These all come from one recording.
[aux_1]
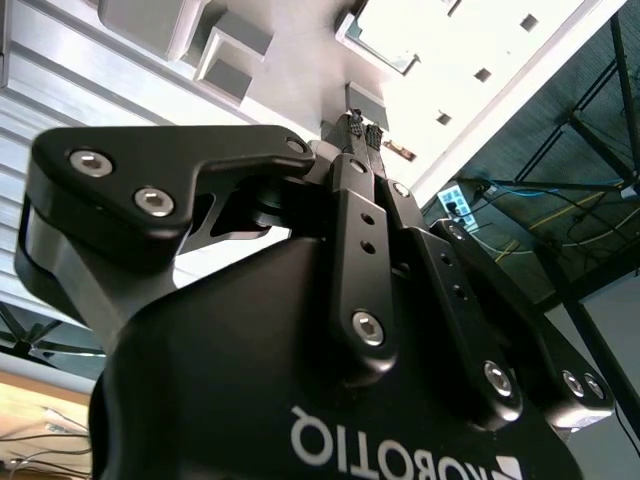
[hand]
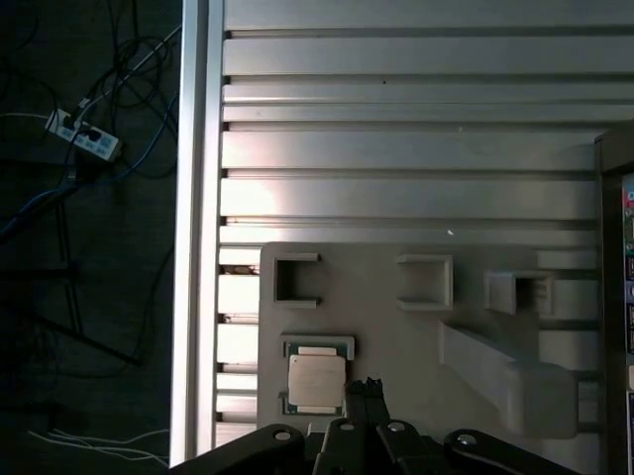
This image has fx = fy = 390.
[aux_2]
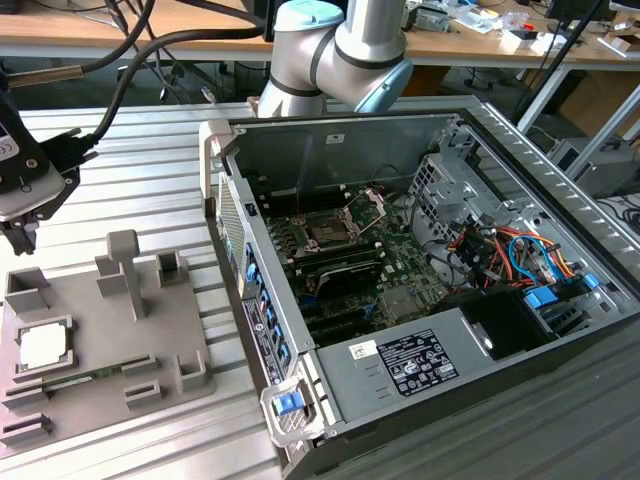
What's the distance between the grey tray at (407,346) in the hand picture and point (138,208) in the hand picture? About 108.6 cm, straight-line.
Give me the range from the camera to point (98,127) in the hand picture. I'd estimate 119.7 cm.
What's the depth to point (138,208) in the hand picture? That's 118.3 cm.
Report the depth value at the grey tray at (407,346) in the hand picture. 30.3 cm.
